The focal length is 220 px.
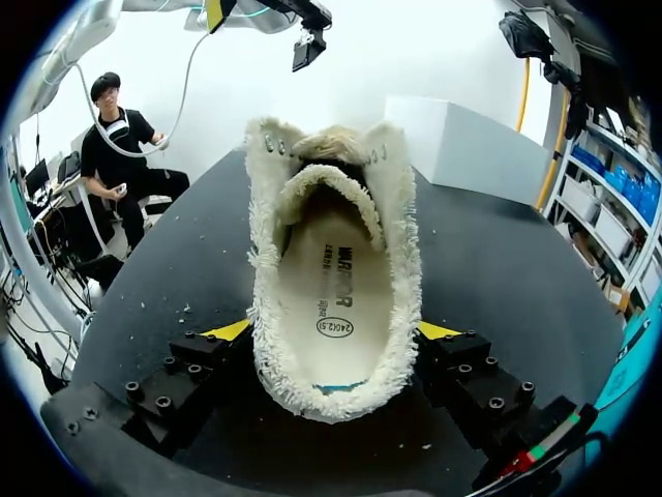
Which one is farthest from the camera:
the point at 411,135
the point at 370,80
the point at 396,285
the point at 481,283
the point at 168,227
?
the point at 370,80

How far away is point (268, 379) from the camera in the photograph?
0.202 ft

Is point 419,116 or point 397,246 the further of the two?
point 419,116

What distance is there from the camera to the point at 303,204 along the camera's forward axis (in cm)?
13.0

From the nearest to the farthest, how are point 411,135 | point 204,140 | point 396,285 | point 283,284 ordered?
point 396,285
point 283,284
point 411,135
point 204,140

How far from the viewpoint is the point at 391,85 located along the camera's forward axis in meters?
0.998

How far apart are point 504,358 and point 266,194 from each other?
177 mm

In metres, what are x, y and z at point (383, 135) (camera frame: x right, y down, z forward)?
(0.029, -0.063, 0.111)

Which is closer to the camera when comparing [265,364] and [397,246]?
[265,364]

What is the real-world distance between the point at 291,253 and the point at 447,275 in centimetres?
12.4

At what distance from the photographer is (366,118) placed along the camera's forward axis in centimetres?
116.8

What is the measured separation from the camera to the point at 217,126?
3.836 feet

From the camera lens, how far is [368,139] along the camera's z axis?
5.27 inches

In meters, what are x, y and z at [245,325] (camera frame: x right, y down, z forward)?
(-0.041, 0.038, 0.094)

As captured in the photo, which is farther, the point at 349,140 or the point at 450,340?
the point at 349,140

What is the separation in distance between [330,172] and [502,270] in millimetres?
188

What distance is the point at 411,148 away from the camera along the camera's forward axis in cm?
39.5

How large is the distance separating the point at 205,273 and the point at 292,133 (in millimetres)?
121

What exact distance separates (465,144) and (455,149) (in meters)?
0.022

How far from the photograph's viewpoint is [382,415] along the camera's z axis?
8.2 cm

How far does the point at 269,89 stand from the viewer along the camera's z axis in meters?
1.049

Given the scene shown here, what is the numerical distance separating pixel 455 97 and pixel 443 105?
1.184m

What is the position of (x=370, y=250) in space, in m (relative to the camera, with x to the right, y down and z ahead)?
(0.024, 0.002, 0.135)
